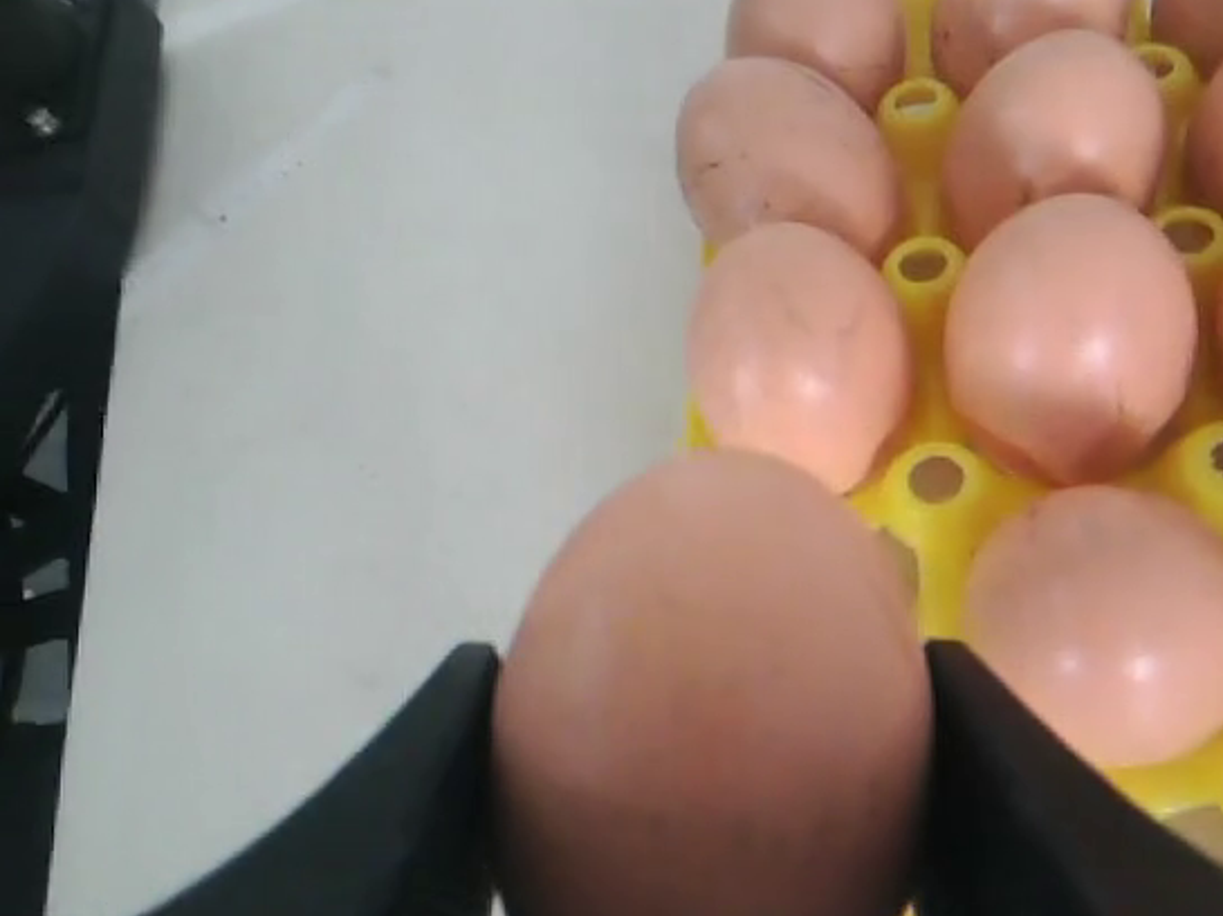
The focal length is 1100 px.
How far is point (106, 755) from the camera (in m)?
0.260
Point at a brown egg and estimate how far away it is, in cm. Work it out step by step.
Position in the image: (714, 697)
Opposite edges: (494, 731), (932, 731)
Size in pixels = 932 − 494 = 438 px
Physical size ≈ 3.9 cm
Depth = focal length × physical size ÷ size in pixels = 1100 × 3.9 ÷ 438 = 9.8 cm
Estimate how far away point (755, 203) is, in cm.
22.1
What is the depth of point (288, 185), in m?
0.359
